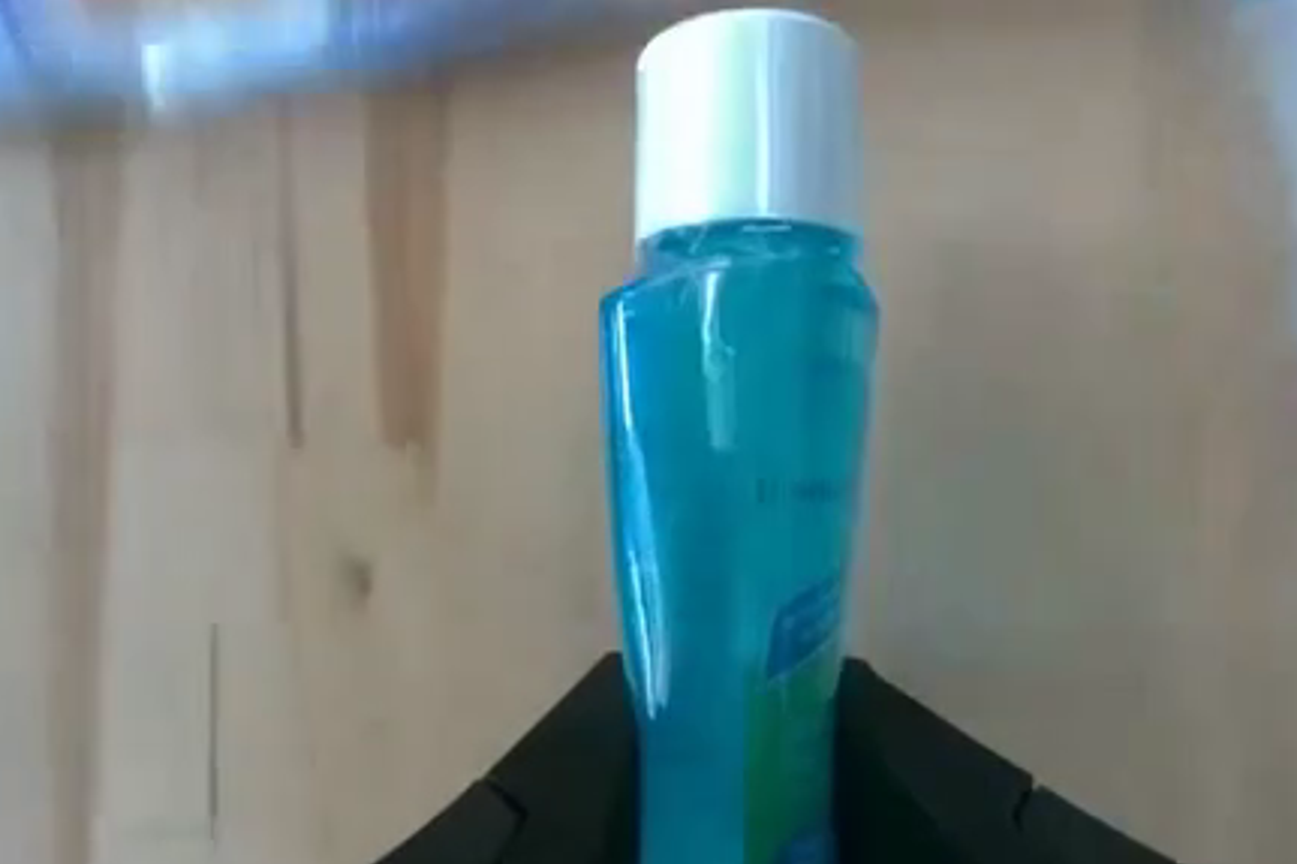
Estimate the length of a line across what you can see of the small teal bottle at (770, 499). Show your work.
True size ≈ 2.2 cm
Endpoints: (612, 499), (856, 499)
Size in pixels = 856 - 612 = 244 px
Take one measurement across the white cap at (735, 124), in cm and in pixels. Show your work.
True size ≈ 2.0 cm
Endpoints: (639, 124), (856, 124)
Size in pixels = 856 - 639 = 217 px
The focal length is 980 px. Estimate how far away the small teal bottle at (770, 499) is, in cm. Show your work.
Depth = focal length * true size / size in pixels = 980 * 2.2 / 244 = 8.8 cm
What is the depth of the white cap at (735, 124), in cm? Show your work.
Depth = focal length * true size / size in pixels = 980 * 2.0 / 217 = 9.0 cm
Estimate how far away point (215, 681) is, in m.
0.13
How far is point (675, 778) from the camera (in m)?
0.09
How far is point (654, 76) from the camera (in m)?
0.09
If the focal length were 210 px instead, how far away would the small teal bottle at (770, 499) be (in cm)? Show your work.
Depth = focal length * true size / size in pixels = 210 * 2.2 / 244 = 1.9 cm
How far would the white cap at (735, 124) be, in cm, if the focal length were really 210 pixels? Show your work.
Depth = focal length * true size / size in pixels = 210 * 2.0 / 217 = 1.9 cm
